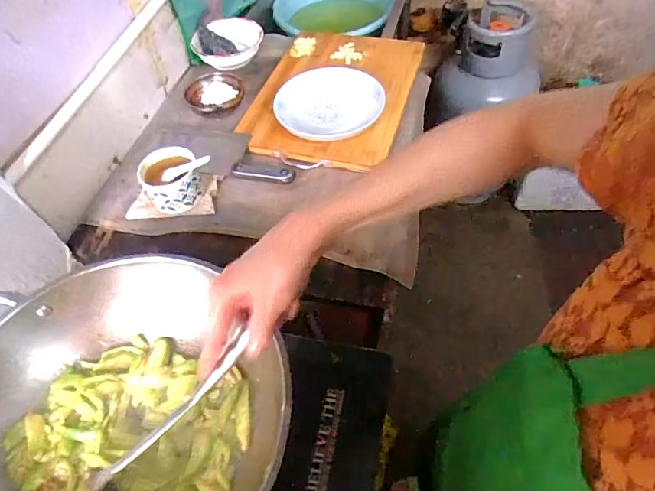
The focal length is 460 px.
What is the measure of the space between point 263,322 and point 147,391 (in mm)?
264

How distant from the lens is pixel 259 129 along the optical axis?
818 mm

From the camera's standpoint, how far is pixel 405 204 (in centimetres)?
37.6

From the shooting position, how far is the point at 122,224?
0.728 metres

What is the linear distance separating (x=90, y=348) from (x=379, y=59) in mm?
733

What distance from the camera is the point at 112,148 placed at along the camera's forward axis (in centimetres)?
81.5

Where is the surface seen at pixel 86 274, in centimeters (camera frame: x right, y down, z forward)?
(-28.5, 3.3, 54.2)

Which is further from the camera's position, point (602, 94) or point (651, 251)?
point (602, 94)

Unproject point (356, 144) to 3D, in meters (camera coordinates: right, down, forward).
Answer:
(0.049, -0.174, 0.774)

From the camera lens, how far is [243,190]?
30.06 inches

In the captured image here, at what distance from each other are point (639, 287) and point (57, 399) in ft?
1.835

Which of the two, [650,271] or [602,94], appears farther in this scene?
[602,94]

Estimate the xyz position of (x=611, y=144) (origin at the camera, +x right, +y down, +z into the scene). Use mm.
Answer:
(158, -57, 257)

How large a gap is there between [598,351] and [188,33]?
964mm

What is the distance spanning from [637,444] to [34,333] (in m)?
0.571

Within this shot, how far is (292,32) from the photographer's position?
1.152 metres

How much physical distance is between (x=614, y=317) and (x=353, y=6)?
136.0 centimetres

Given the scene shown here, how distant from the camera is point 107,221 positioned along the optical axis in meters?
0.722

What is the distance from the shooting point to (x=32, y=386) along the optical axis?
0.526m

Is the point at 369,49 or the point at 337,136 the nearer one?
the point at 337,136

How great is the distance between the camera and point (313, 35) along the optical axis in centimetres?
95.6

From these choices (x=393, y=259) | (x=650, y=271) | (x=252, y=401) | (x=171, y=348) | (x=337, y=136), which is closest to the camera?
(x=650, y=271)

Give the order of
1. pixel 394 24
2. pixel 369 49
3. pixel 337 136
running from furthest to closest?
pixel 394 24 → pixel 369 49 → pixel 337 136
